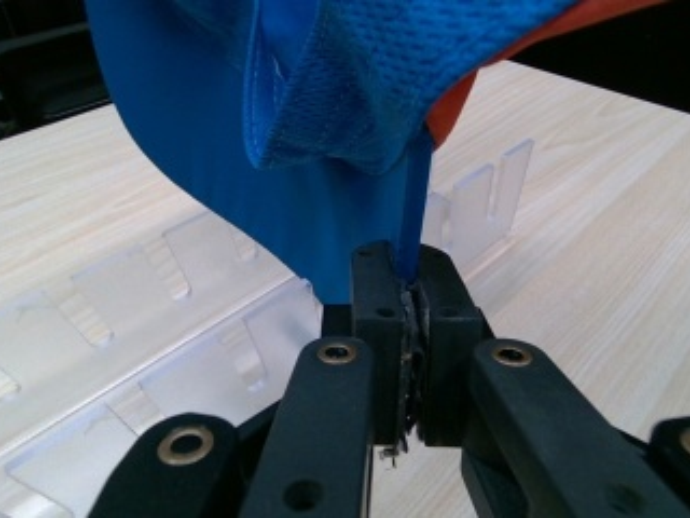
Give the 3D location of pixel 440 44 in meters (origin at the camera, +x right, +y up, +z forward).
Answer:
(0.017, 0.037, 0.080)

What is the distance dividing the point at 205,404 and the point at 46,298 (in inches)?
3.06

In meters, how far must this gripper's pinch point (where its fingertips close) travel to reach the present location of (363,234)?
0.033

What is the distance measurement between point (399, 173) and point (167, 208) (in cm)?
27.8

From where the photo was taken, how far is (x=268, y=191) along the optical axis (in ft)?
0.576

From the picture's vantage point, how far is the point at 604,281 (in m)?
0.264

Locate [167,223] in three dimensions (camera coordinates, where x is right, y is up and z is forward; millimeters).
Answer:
(-121, 24, 322)

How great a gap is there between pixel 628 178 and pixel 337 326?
334 mm

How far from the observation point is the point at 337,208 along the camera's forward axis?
154mm

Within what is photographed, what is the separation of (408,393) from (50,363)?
182 millimetres

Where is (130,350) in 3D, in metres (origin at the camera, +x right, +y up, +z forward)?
(-0.103, -0.044, 0.227)

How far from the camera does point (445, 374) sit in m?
0.081

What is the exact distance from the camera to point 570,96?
17.51 inches

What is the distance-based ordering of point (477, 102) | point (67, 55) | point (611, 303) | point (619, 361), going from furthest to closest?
point (67, 55) → point (477, 102) → point (611, 303) → point (619, 361)

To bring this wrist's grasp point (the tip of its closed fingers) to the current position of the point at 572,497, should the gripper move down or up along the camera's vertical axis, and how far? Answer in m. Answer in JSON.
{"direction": "down", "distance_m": 0.017}

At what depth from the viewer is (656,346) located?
231mm

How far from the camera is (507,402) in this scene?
0.204 feet

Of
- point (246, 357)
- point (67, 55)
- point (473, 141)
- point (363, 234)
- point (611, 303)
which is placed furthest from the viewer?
point (67, 55)

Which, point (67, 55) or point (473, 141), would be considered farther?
point (67, 55)

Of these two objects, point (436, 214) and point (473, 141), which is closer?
point (436, 214)

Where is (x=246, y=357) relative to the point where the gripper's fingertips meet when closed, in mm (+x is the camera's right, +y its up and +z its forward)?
(-51, -30, 69)

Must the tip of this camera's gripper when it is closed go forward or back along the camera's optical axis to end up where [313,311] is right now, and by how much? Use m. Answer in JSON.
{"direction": "forward", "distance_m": 0.079}

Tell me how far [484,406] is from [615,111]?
0.443 metres

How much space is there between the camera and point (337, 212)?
6.14 inches

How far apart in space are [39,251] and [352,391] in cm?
31.2

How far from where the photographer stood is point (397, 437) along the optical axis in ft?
0.275
